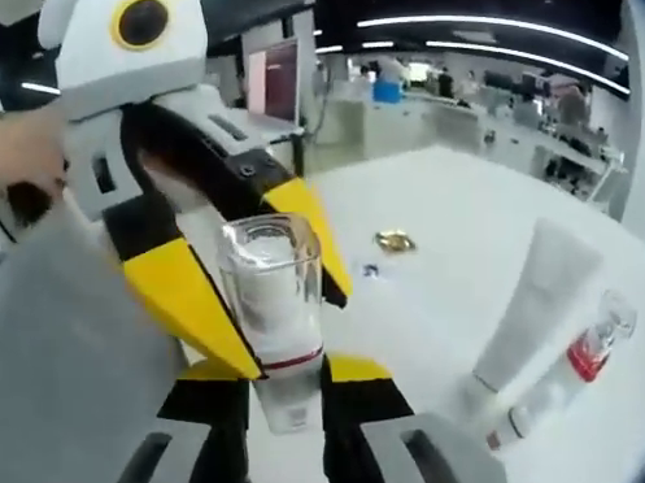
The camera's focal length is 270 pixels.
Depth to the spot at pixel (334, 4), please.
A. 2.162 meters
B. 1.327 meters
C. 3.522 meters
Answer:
C
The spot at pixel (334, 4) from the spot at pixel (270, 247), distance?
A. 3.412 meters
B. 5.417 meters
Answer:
B
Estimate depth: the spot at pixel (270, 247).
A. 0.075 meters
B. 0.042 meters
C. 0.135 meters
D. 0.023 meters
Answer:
A
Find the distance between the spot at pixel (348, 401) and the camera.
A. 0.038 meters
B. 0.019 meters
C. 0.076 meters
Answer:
C
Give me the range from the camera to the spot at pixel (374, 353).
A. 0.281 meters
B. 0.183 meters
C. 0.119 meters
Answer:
A
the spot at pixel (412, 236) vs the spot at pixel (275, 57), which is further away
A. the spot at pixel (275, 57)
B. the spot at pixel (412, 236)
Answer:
A
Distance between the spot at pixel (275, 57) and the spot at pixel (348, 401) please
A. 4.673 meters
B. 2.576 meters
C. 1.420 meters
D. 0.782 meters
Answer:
D
